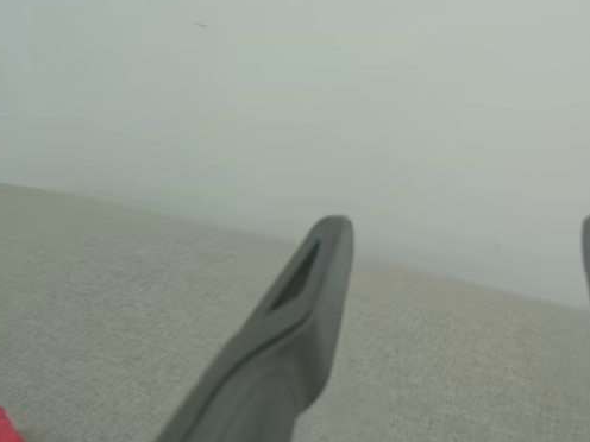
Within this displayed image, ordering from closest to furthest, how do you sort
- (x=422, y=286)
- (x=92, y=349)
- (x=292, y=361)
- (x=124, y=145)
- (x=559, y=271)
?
(x=292, y=361)
(x=92, y=349)
(x=422, y=286)
(x=559, y=271)
(x=124, y=145)

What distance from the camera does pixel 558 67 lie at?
52.0cm

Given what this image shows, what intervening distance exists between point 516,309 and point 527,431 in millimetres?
143

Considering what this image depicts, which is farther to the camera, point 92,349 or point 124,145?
point 124,145

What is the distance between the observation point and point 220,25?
723mm

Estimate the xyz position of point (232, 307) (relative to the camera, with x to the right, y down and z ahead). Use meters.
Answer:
(-0.042, 0.061, 0.441)

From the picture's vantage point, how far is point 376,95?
25.28 inches

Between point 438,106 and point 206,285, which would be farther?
point 438,106

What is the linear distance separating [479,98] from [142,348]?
1.274 ft

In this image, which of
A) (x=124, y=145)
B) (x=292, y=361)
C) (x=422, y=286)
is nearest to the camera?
(x=292, y=361)

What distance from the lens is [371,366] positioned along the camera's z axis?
36.3 centimetres

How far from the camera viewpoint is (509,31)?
536mm

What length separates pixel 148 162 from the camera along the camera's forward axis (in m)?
0.875

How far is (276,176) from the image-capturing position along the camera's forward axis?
0.758m

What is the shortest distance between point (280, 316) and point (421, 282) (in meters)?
0.408

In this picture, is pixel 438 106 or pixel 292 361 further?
pixel 438 106

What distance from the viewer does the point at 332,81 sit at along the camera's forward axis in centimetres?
66.5

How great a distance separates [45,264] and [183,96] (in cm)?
33.1

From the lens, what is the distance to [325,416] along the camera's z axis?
32.9 centimetres

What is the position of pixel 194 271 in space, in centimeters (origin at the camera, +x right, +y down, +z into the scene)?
(-7.6, 4.0, 50.2)

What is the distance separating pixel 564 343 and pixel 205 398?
14.18 inches

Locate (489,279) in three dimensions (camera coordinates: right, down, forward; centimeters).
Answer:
(22.0, 6.9, 64.6)

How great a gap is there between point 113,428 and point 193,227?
30.1cm
